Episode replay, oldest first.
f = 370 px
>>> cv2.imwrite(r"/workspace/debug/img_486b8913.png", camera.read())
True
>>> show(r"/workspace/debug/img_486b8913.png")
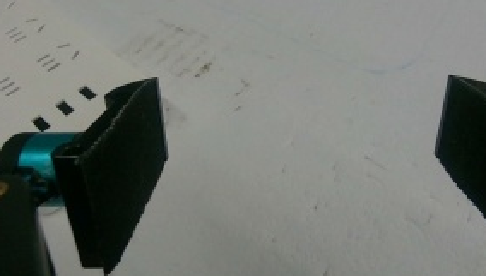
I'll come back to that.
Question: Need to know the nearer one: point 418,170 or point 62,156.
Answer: Point 62,156.

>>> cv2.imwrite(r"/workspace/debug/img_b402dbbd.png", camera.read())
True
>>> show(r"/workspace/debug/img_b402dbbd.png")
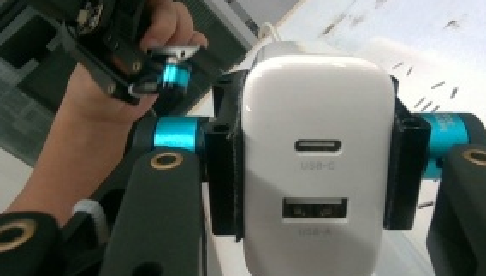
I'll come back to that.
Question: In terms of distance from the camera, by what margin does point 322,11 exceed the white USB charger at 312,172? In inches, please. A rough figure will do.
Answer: 15 inches.

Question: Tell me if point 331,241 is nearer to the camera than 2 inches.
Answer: Nope.

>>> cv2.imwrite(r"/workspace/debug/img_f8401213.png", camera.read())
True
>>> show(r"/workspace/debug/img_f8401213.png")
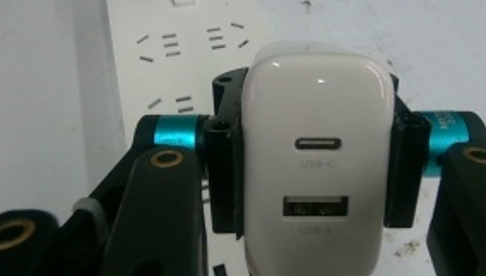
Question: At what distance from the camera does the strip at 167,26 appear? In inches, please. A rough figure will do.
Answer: 8 inches.

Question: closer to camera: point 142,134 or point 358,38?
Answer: Point 142,134.

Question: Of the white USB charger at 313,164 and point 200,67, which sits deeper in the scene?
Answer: Point 200,67.

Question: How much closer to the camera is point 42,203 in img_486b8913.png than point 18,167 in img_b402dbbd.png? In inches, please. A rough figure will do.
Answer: 86 inches.

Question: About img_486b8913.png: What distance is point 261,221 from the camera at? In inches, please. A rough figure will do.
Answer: 7 inches.

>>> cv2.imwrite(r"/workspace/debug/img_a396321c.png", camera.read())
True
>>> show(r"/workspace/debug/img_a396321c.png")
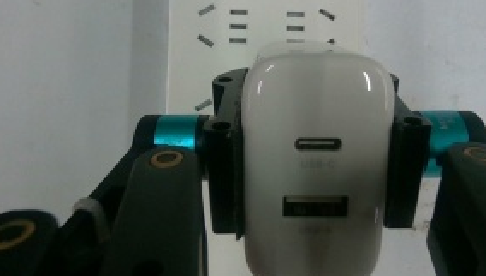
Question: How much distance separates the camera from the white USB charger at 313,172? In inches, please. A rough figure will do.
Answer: 3 inches.

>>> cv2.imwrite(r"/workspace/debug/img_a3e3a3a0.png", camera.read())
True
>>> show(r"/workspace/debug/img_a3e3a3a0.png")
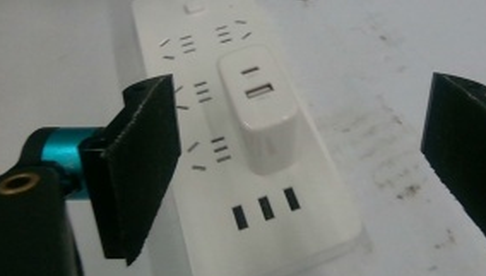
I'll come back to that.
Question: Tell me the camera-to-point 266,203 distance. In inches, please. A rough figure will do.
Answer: 8 inches.

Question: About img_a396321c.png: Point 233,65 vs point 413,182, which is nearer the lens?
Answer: Point 413,182.

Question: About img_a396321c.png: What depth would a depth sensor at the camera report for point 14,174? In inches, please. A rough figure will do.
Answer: 8 inches.

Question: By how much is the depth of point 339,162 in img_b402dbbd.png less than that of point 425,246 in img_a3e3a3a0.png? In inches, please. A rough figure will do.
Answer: 5 inches.

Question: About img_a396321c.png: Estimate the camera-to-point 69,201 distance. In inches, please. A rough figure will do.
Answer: 8 inches.

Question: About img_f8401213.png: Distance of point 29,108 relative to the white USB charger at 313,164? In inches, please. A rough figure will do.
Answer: 8 inches.

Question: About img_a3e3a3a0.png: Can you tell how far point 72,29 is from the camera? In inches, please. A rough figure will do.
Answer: 12 inches.

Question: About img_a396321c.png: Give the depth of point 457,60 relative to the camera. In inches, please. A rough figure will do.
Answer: 7 inches.

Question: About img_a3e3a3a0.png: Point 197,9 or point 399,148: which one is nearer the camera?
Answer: Point 399,148.

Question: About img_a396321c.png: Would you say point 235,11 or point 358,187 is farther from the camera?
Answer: Point 235,11.

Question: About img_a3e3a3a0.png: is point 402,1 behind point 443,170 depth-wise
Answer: Yep.

